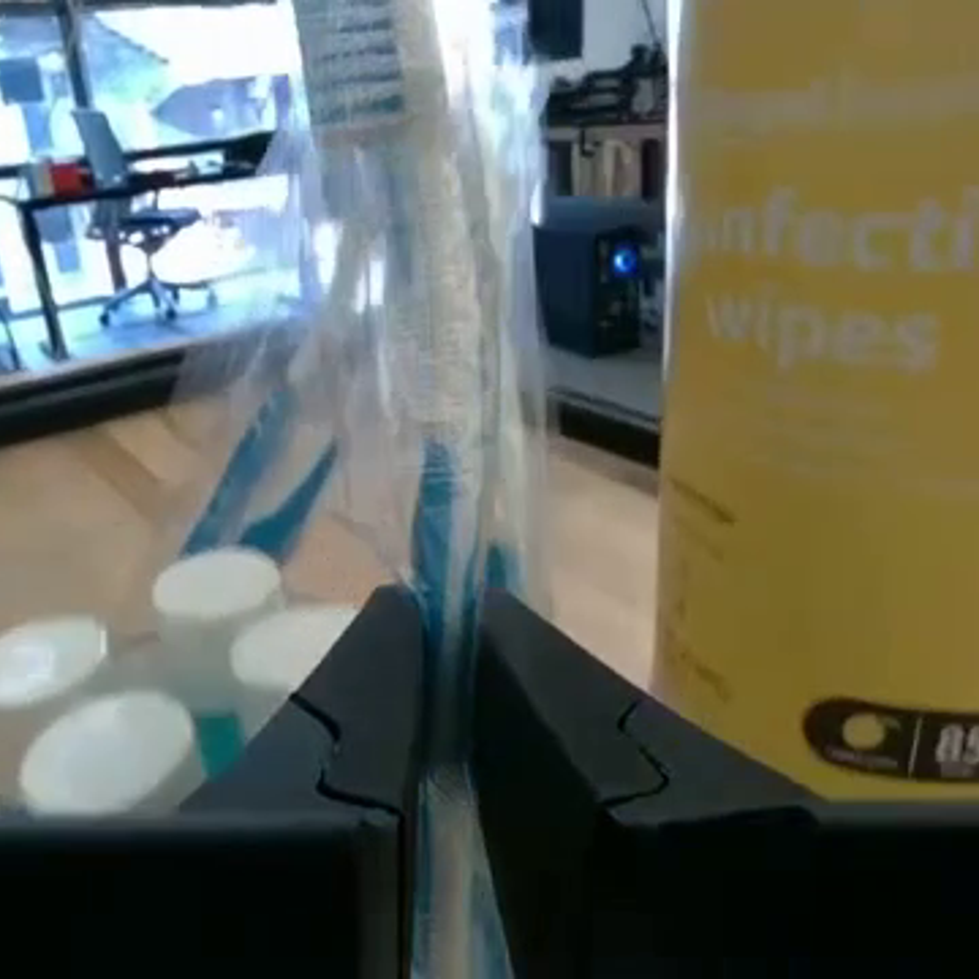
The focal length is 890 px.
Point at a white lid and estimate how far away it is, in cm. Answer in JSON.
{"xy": [107, 757], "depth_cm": 11.2}
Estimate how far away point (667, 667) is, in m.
0.229
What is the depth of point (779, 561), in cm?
18.3
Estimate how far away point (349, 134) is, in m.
0.098
